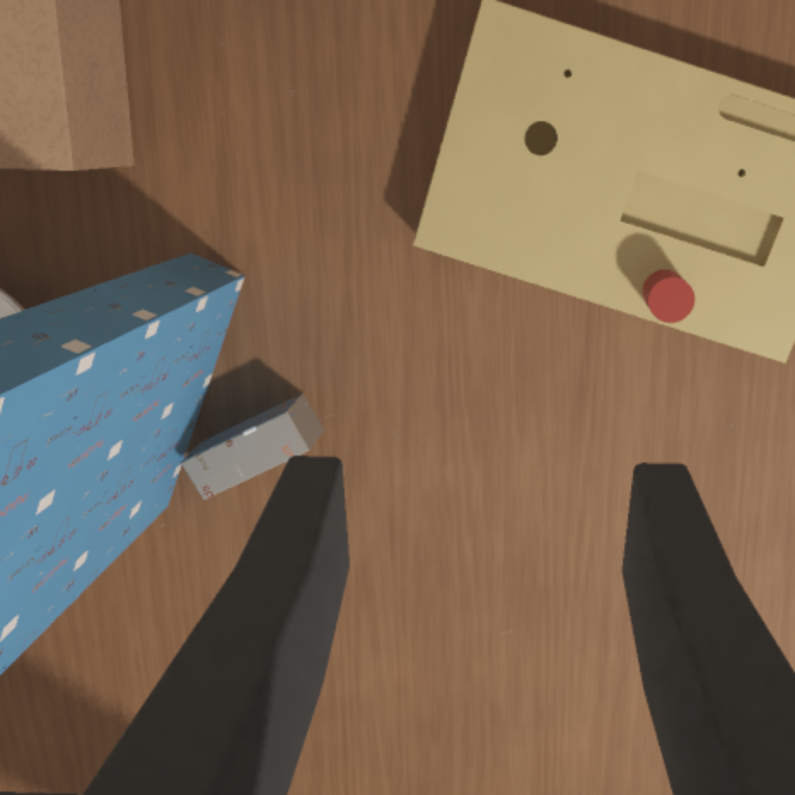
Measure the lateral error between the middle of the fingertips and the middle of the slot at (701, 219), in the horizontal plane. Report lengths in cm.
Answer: 9.4
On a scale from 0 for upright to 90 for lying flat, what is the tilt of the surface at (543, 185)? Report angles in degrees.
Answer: 90
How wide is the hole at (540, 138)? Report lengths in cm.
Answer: 1.7
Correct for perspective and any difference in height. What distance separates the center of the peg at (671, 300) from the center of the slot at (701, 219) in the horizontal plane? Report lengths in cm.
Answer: 4.0
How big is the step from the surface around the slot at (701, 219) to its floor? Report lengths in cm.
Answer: 0.8
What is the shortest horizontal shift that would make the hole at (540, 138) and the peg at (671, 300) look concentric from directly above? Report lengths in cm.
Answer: 10.0
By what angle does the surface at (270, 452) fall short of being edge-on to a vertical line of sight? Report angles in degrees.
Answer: 90
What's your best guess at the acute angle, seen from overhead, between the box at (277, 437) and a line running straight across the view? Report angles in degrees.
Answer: 28
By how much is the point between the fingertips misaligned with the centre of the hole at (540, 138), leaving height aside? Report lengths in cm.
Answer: 6.0
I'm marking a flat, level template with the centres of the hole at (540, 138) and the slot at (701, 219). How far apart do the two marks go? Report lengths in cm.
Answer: 9.1
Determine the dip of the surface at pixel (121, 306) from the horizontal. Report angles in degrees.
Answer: 90
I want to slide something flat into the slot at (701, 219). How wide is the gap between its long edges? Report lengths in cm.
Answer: 2.6
